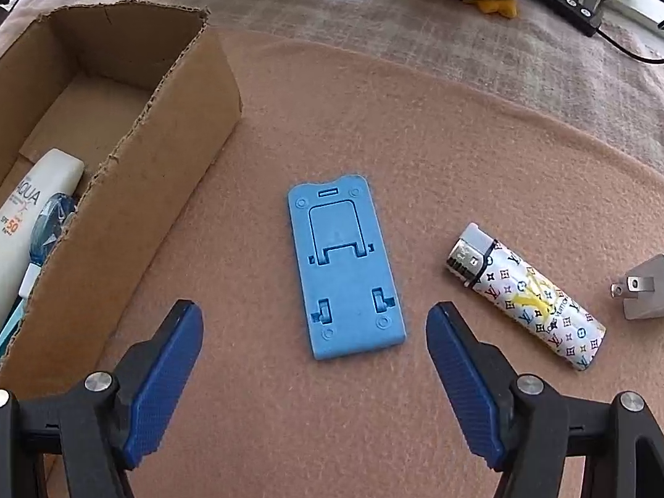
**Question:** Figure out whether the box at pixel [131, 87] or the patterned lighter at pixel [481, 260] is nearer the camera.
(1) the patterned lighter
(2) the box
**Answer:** 1

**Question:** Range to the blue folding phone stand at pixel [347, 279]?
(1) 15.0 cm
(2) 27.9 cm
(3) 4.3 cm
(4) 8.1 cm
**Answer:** 1

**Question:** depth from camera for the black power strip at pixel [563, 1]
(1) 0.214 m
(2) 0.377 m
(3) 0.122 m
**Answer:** 1

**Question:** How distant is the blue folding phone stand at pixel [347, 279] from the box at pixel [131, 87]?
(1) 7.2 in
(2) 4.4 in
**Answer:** 1

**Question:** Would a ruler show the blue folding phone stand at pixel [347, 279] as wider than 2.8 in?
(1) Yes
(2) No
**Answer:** 2

